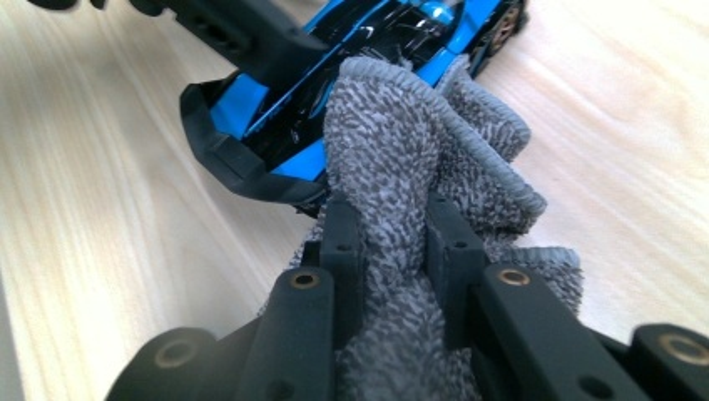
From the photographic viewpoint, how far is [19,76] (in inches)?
7.84

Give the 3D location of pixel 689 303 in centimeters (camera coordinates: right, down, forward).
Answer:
(10.1, 3.1, 10.9)

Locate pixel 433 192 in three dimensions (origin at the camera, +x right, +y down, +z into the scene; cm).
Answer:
(2.1, -0.2, 9.7)

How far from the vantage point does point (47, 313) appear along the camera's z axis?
0.456 feet

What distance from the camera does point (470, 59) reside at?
0.450 feet

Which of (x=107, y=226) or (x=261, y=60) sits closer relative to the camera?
(x=261, y=60)

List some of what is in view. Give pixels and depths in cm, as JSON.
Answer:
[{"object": "bunched grey cloth", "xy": [402, 142], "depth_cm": 8.6}]

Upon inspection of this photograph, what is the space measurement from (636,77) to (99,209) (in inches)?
8.96

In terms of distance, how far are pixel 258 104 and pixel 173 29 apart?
11.2 cm

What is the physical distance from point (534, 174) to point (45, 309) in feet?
0.631

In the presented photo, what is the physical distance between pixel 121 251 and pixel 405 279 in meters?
0.124

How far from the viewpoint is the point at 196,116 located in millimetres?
129

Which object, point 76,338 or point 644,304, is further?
point 76,338

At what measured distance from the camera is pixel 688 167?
0.411 ft

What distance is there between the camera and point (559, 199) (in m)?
0.127

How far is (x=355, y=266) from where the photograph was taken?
7.1cm

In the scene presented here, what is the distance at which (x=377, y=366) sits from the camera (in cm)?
6.7
